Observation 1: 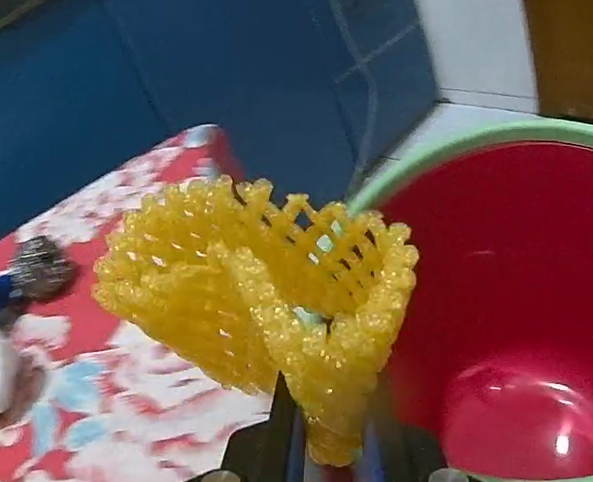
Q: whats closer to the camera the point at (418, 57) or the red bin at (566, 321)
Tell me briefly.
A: the red bin at (566, 321)
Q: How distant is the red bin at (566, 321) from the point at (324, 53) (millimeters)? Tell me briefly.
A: Best guess: 817 millimeters.
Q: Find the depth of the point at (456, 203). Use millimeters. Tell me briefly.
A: Roughly 328 millimeters.
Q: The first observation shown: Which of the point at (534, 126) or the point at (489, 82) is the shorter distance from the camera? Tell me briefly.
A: Pretty sure it's the point at (534, 126).
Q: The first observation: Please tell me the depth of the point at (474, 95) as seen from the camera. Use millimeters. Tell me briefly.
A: Roughly 1294 millimeters from the viewpoint.
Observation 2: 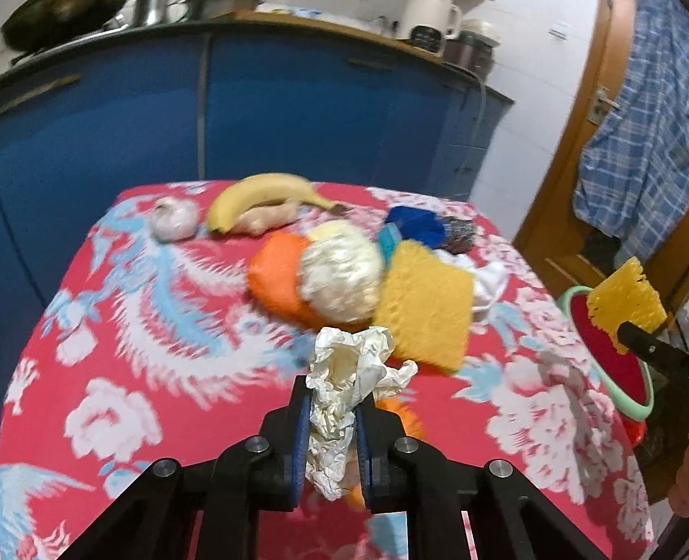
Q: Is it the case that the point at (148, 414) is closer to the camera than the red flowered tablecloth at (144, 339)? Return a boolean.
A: true
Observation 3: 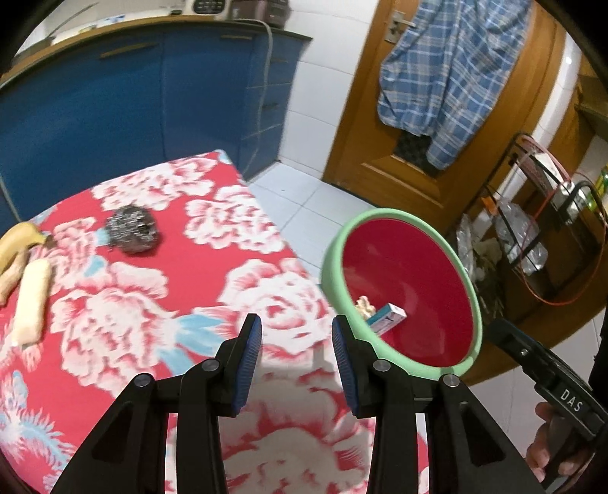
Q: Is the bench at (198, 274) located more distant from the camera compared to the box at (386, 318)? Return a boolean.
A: false
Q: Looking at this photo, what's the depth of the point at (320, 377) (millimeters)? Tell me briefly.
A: About 156 millimeters.
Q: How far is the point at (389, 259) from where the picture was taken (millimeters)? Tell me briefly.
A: 383 millimeters, roughly.
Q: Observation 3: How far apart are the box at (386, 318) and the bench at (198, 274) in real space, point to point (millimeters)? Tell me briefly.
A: It's about 353 millimeters.
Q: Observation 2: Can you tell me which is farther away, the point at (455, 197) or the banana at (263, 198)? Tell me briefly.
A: Looks like the point at (455, 197).
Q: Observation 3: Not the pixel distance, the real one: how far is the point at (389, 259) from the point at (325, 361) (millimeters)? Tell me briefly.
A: They're about 268 millimeters apart.
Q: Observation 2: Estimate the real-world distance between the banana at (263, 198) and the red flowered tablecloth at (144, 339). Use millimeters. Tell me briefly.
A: Somewhere around 208 millimeters.
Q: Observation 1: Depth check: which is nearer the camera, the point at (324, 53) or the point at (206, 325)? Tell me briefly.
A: The closer one is the point at (206, 325).
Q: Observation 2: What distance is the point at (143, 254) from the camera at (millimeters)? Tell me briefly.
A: It's roughly 254 millimeters from the lens.
